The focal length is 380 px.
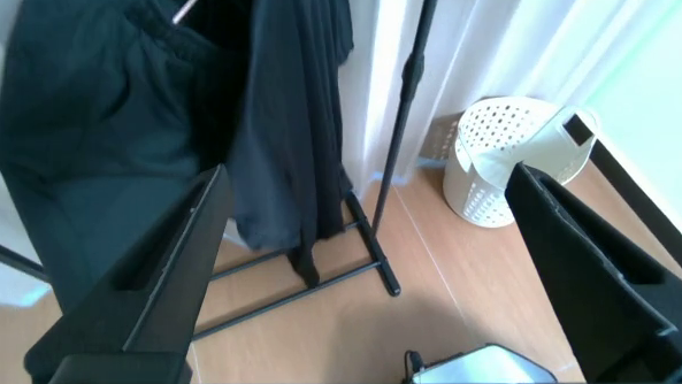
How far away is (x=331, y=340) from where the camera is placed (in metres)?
1.18

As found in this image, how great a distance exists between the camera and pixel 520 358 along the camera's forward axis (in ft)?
3.04

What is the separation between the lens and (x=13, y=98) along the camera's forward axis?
0.29 metres

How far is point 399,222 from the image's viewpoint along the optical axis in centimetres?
140.5

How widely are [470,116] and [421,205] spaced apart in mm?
381

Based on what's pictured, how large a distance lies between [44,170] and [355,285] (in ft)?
3.46

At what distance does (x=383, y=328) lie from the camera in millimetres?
1198

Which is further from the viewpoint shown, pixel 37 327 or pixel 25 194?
pixel 37 327

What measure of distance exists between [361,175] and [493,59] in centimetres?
53.2

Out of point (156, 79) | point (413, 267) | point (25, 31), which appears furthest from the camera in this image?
point (413, 267)

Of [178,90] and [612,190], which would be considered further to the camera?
[612,190]

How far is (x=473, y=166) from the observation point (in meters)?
1.10

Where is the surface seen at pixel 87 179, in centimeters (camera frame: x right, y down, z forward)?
(-24.5, -1.2, 36.3)

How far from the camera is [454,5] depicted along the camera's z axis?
80.4 cm

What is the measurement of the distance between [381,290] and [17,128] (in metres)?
1.11

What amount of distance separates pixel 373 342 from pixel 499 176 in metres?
0.81

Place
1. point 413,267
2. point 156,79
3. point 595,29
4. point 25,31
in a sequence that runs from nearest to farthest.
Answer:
point 25,31, point 156,79, point 595,29, point 413,267

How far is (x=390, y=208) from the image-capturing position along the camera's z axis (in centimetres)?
143.4

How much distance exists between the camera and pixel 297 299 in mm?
1243

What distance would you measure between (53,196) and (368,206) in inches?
44.87

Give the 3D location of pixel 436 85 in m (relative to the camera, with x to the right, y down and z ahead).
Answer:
(0.257, -0.287, 1.007)

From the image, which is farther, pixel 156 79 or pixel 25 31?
pixel 156 79

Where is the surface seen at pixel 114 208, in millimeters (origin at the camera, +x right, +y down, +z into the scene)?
(-245, 18, 404)
